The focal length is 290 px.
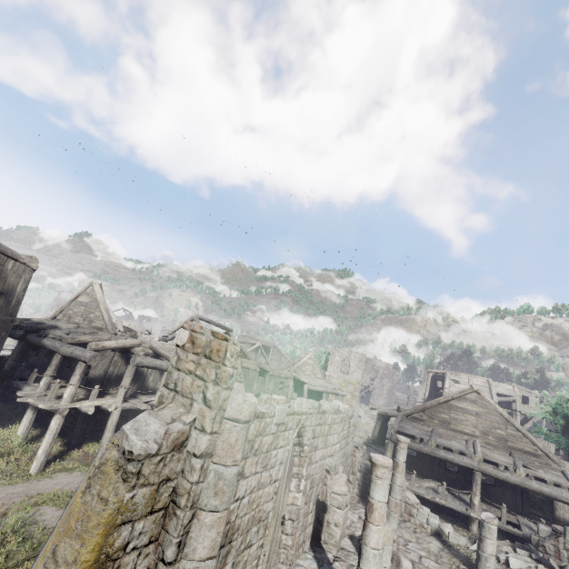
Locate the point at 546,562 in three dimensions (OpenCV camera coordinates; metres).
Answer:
(10.56, 11.23, 11.57)

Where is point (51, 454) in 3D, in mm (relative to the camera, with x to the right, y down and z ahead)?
(-10744, 7888, 13505)

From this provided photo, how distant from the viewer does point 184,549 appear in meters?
4.42

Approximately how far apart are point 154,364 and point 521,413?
40.7 metres

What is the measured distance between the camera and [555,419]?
23955 mm

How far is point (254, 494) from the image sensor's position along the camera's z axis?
6.72m

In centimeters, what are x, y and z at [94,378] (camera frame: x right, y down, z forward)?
(-1016, 511, 1562)

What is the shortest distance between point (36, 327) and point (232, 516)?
1745 cm

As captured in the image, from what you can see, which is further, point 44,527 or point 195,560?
point 44,527

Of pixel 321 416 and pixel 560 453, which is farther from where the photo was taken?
pixel 560 453

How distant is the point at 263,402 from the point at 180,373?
11.1 ft

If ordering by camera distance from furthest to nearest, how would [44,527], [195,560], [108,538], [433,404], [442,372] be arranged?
[442,372]
[433,404]
[44,527]
[195,560]
[108,538]

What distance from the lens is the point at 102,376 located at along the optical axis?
1578 cm

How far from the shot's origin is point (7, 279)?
1319 centimetres

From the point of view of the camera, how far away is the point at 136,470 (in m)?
3.86

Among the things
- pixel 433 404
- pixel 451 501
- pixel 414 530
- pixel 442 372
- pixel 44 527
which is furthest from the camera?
pixel 442 372

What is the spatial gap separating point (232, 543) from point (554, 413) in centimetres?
3297

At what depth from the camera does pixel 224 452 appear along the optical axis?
4754 millimetres

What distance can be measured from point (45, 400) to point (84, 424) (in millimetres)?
2681

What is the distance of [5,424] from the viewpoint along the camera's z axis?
592 inches

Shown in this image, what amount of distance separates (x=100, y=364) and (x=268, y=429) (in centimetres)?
1314

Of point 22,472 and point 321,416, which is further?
point 22,472

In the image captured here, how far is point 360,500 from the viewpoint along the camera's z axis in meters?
15.2
